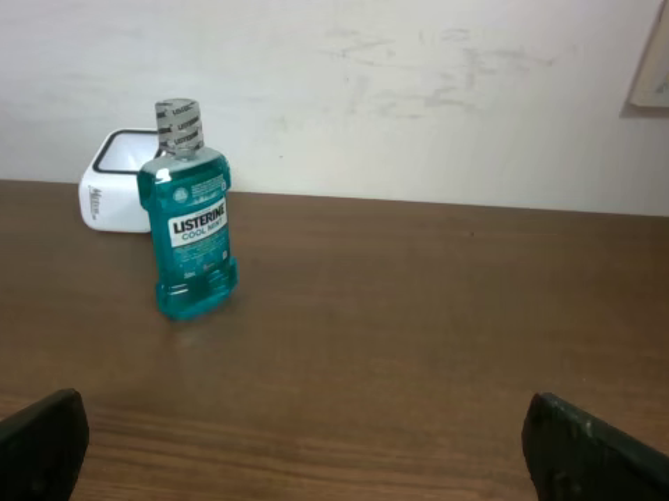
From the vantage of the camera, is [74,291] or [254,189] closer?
[74,291]

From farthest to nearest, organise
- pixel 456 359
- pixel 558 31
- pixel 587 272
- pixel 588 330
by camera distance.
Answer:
pixel 558 31 > pixel 587 272 > pixel 588 330 > pixel 456 359

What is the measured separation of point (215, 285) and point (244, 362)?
3.09 inches

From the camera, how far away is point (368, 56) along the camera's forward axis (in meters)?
0.545

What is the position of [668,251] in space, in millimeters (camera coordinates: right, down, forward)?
(383, 1, 544)

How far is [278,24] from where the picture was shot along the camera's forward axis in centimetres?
52.9

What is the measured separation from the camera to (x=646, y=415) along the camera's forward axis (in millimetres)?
324

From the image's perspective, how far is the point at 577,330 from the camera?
0.403m

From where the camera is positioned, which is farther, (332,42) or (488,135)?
(488,135)

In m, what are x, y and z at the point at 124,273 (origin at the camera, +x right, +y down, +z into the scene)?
(-0.208, 0.023, 0.434)

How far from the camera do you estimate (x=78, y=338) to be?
0.349m

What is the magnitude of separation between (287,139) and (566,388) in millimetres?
425

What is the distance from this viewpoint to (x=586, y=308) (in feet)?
1.414

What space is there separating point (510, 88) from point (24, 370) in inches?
22.85

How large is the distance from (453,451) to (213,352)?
0.184m

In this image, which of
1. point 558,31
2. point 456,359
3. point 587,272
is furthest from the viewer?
point 558,31

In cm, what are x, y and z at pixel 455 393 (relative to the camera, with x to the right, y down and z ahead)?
(8.5, 10.2, 32.8)

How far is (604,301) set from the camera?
445 millimetres

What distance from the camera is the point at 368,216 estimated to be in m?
0.578

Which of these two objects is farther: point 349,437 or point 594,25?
point 594,25

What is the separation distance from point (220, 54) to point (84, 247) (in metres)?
0.282

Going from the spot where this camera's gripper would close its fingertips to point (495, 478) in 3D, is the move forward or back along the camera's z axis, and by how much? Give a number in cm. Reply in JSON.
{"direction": "forward", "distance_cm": 17.7}

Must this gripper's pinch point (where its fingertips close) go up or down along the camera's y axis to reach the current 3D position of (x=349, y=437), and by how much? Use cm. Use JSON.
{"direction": "down", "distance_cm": 8.5}

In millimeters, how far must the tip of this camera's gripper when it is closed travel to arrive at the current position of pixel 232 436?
213

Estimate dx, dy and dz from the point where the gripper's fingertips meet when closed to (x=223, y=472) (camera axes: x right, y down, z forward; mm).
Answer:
(-58, 96, 165)

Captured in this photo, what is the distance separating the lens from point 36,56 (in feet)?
1.801

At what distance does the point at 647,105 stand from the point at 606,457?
0.631m
